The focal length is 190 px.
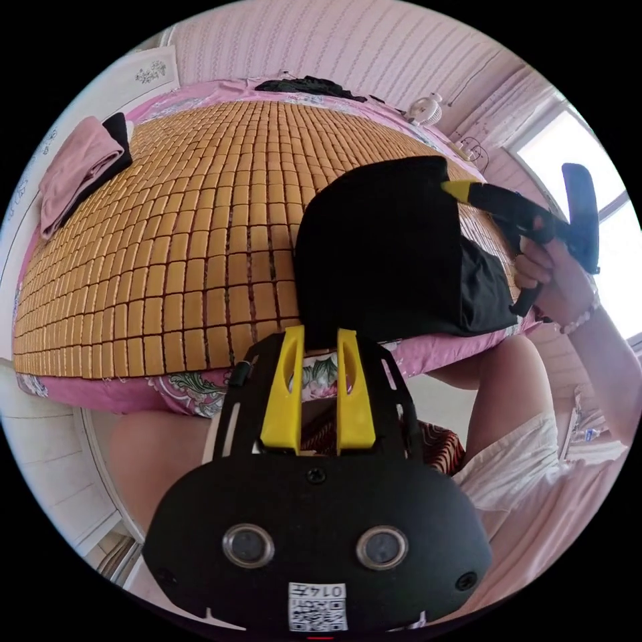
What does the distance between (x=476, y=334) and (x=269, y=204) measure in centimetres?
48.3

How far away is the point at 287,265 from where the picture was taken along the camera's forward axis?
262 mm

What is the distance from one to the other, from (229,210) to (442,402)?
58.88 inches

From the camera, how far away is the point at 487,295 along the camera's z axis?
377mm

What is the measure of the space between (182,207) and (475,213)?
3.396ft

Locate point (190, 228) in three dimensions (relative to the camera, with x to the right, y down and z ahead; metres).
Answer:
(-0.215, -0.162, 0.238)

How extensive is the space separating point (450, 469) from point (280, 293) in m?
0.475

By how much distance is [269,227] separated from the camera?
0.273 metres

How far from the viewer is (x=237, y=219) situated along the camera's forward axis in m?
0.261

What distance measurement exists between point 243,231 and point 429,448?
0.550m

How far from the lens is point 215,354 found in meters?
0.213

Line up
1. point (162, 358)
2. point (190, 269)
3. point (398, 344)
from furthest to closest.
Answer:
1. point (398, 344)
2. point (190, 269)
3. point (162, 358)

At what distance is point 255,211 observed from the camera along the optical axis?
0.271 m

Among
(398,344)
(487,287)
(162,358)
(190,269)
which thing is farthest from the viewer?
(487,287)

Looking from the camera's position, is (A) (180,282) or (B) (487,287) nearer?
(A) (180,282)

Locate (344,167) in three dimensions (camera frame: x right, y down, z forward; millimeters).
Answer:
(55, -410, 378)

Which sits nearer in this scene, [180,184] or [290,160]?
[180,184]

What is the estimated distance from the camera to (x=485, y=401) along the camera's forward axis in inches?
14.97

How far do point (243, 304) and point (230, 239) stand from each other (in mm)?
112

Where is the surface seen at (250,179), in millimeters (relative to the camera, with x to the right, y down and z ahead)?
(-142, -292, 288)

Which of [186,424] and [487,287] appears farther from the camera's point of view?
[487,287]

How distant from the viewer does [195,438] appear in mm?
202

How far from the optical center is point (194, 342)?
0.208m
